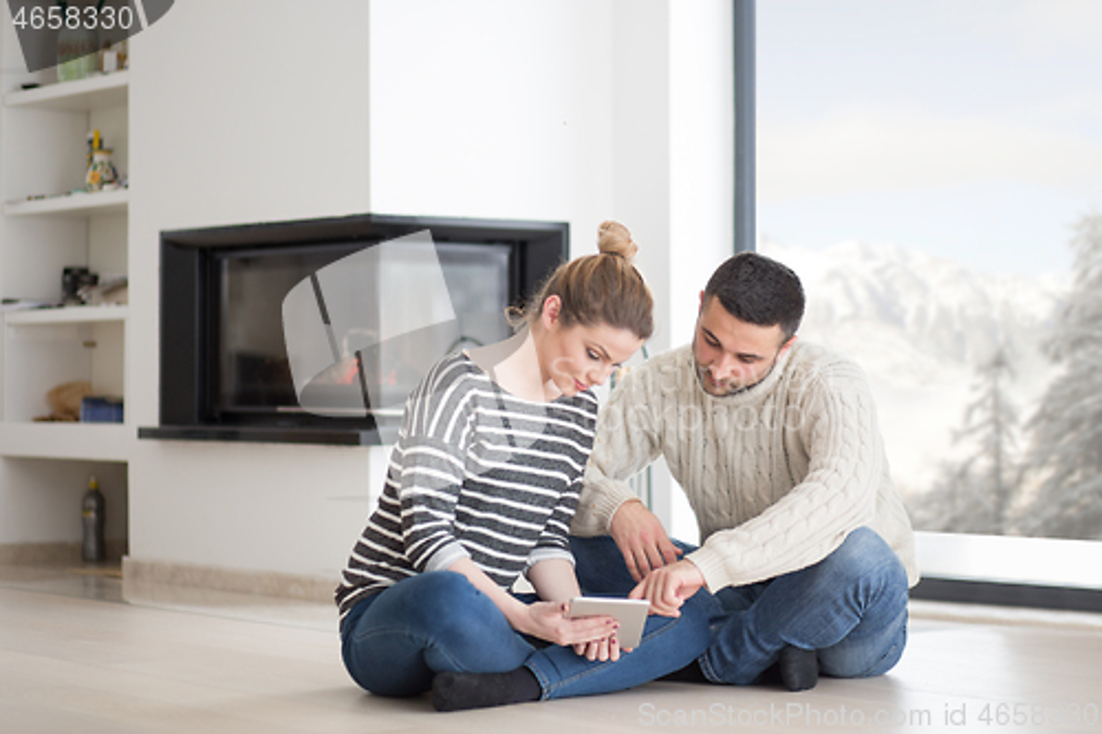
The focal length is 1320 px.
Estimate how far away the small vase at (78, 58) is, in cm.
490.6
